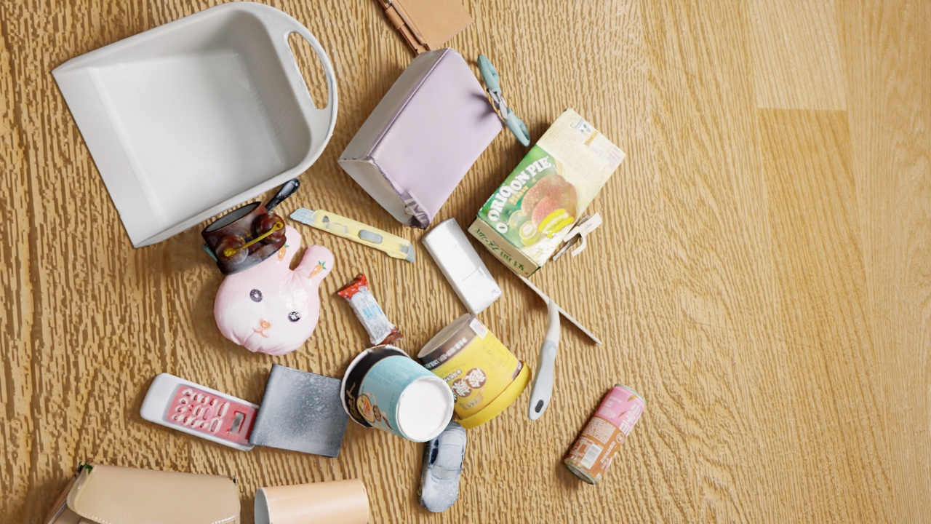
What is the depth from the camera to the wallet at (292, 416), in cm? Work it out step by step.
Edge pixels: (259, 404), (347, 425)
True span parallel to the image plane ≈ 11.0 cm
Span in pixels = √((347 − 259)² + (425 − 404)²) = 90 px
Focal length ≈ 670 px
Distance from the camera = focal length × true span ÷ span in pixels = 670 × 11.0 ÷ 90 = 81.9 cm
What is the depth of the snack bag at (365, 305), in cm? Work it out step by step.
Edge pixels: (349, 282), (392, 343)
True span parallel to the image plane ≈ 9.7 cm
Span in pixels = √((392 − 349)² + (343 − 282)²) = 75 px
Distance from the camera = focal length × true span ÷ span in pixels = 670 × 9.7 ÷ 75 = 86.7 cm
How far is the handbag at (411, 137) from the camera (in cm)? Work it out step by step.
Edge pixels: (472, 70), (374, 199)
True span parallel to the image plane ≈ 21.3 cm
Span in pixels = √((472 − 374)² + (199 − 70)²) = 162 px
Distance from the camera = focal length × true span ÷ span in pixels = 670 × 21.3 ÷ 162 = 88.1 cm
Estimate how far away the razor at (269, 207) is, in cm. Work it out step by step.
Edge pixels: (208, 255), (297, 178)
True span parallel to the image plane ≈ 14.4 cm
Span in pixels = √((297 − 208)² + (255 − 178)²) = 118 px
Distance from the camera = focal length × true span ÷ span in pixels = 670 × 14.4 ÷ 118 = 81.8 cm
